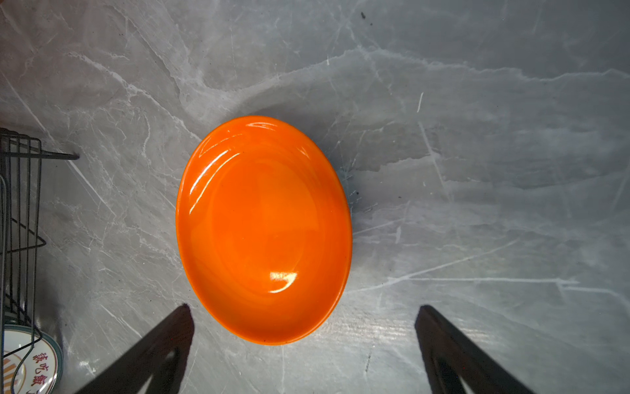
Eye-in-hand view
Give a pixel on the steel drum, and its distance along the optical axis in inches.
No steel drum in view, so I can't say.

Give the pixel coordinates of the orange plate.
<262, 228>

